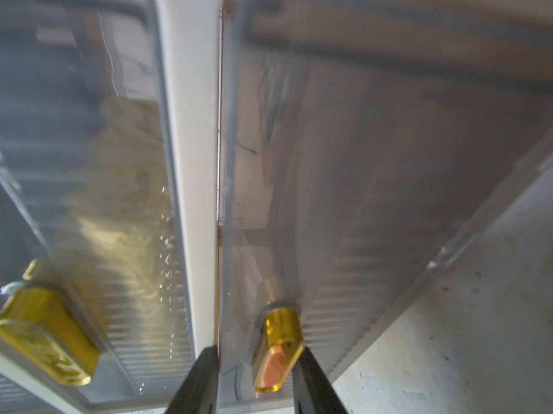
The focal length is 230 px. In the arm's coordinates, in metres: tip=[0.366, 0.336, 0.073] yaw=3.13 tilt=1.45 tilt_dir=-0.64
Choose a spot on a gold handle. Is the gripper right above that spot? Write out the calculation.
Gold handle: pixel (281, 344)
Spot straight below the gripper: (259, 349)
Error right in the picture: about 0.013 m
Error up in the picture: about 0.006 m
Picture right, in the arm's axes = (cos(yaw), sin(yaw)) = (cos(3.13), sin(3.13)) = (-1.000, 0.012)
Picture up, in the arm's axes = (-sin(yaw), cos(yaw)) = (-0.012, -1.000)
Move = error right * picture right + error up * picture up = 0.013 * (-1.000, 0.012) + 0.006 * (-0.012, -1.000) = (-0.013, -0.006) m
Target = tip + move = (0.366, 0.336) + (-0.013, -0.006) = (0.353, 0.330) m
Length of the move = sqrt((-0.013)^2 + (-0.006)^2) = 0.014 m
Lined up (within 0.02 m)? 0.014 < 0.02, so yes
